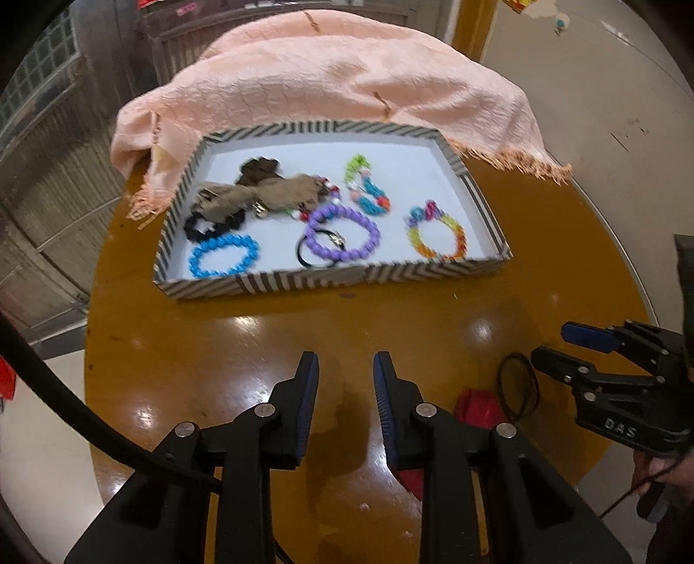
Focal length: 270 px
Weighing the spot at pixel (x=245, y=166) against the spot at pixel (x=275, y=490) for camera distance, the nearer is the spot at pixel (x=275, y=490).
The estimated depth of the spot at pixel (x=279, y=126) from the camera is 290 mm.
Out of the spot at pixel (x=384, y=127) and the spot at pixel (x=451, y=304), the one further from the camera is the spot at pixel (x=384, y=127).
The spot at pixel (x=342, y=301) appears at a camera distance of 228 mm.
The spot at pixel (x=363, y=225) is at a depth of 261 mm.
